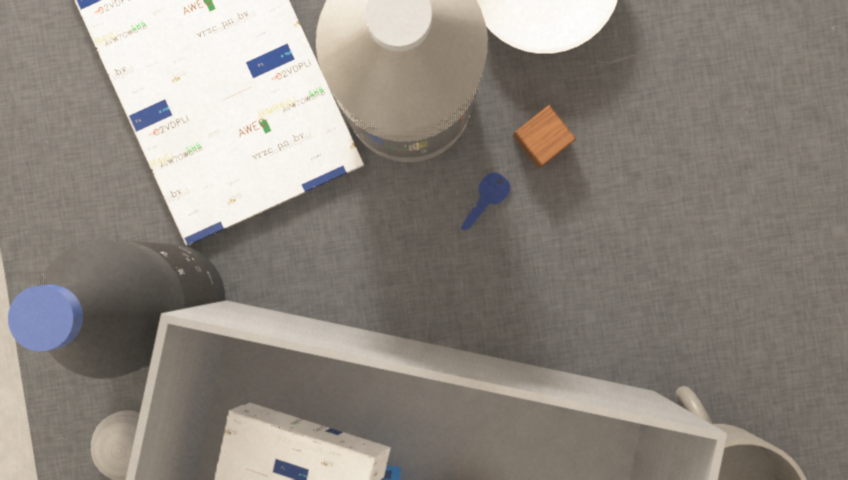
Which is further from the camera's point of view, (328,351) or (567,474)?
(567,474)

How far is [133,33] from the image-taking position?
890mm

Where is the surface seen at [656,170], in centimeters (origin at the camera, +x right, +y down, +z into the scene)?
(16.0, -4.8, 89.9)

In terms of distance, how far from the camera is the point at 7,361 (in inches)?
70.92

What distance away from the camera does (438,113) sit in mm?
662

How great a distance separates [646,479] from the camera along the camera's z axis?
0.836 meters

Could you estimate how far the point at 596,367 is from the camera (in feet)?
2.941

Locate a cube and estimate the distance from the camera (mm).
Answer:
(543, 137), 870 mm

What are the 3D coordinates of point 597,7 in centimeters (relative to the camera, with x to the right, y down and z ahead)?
(11.7, -15.7, 88.2)

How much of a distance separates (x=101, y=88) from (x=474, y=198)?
0.880 feet

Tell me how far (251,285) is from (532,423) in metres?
0.215

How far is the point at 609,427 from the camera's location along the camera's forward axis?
2.929 ft

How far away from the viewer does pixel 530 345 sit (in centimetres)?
89.7

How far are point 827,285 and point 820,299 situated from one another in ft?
0.035

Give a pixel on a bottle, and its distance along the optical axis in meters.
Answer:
(403, 70), 0.624 meters

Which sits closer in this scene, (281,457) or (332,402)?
(281,457)

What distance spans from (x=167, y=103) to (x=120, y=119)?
3.7cm

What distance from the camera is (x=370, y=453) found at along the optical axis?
74.9 cm
